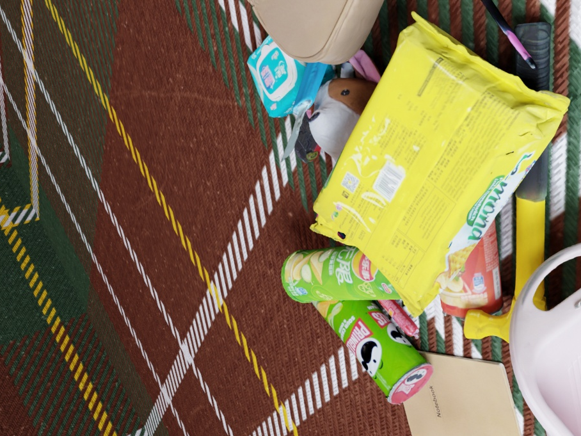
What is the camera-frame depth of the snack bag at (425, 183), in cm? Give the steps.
Edge pixels: (519, 76), (397, 295)
Real size across the line of sight ≈ 22.6 cm
Apparent size = √((519 − 397)² + (295 − 76)²) = 251 px
Focal length ≈ 590 px
Distance from the camera = focal length × real size / apparent size = 590 × 22.6 / 251 = 53.1 cm
